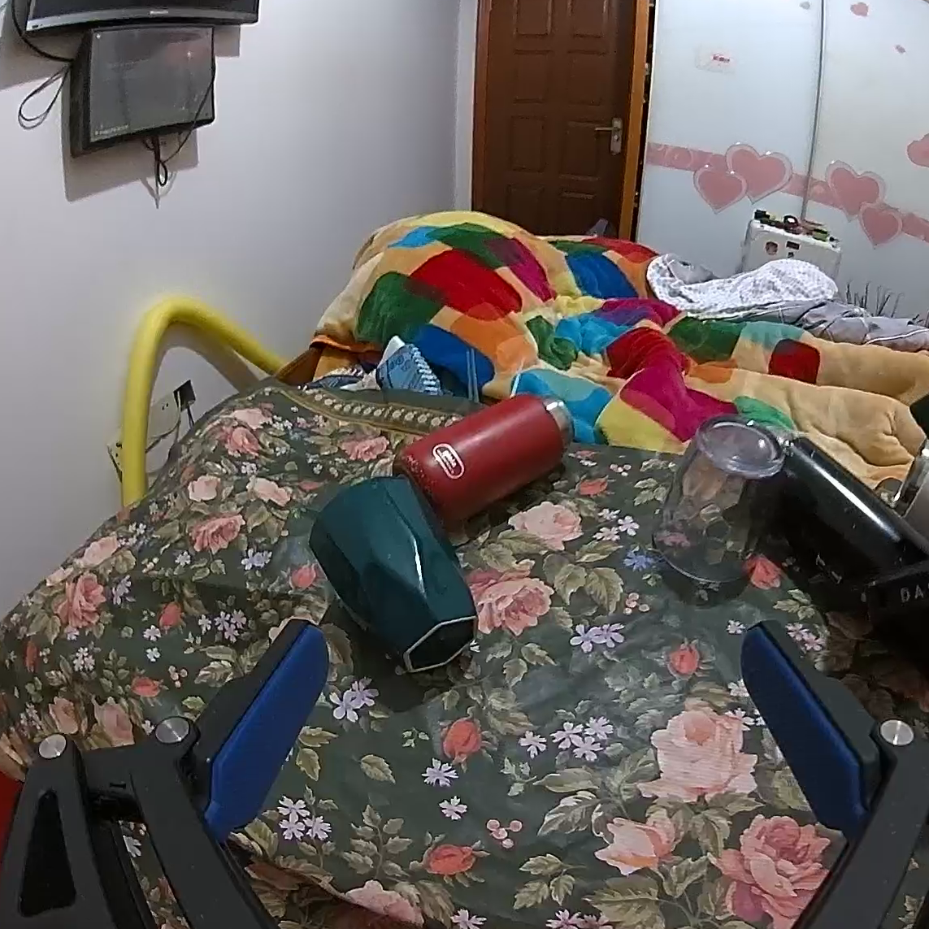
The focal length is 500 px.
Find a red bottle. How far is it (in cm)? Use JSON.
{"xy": [498, 449], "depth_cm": 31.0}
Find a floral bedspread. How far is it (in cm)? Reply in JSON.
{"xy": [575, 820], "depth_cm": 18.3}
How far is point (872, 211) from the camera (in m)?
1.480
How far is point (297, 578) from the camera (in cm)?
30.9
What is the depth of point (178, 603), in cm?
29.6
